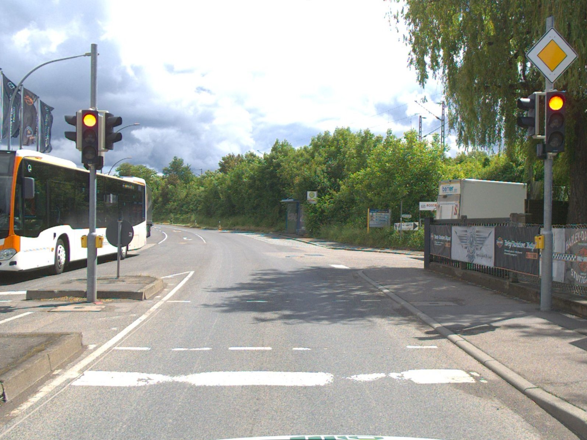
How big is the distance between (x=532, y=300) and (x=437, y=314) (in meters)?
2.26

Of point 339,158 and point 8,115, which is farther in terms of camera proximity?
point 339,158

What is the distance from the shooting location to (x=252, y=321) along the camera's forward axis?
343 inches

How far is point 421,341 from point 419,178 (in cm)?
3226

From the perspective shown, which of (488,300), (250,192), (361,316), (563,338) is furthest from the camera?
(250,192)

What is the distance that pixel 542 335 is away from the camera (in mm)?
7197

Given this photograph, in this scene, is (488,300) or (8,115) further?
(8,115)

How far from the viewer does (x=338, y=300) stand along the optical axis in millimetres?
10774

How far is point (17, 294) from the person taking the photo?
11.7 m

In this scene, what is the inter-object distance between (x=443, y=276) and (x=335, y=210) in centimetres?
2898

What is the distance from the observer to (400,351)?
22.2 ft

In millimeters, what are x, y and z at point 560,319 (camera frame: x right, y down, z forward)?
(3717, 1321, 8182)

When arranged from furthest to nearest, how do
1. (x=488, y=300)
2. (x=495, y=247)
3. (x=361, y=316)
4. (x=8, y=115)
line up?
(x=8, y=115), (x=495, y=247), (x=488, y=300), (x=361, y=316)

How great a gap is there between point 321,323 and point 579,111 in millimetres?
13733

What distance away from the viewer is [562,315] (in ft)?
27.7

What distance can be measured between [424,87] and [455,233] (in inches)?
246

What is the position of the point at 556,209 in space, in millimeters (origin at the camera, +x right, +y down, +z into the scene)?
(9666, -361, 21571)

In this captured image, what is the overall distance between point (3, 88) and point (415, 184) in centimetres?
2305

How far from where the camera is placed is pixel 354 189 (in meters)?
43.0

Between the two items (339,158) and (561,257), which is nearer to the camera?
(561,257)

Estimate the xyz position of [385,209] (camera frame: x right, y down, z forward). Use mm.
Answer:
(5603, -595, 36025)

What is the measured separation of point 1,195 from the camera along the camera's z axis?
14.4 metres

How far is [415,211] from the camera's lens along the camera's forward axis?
35127mm
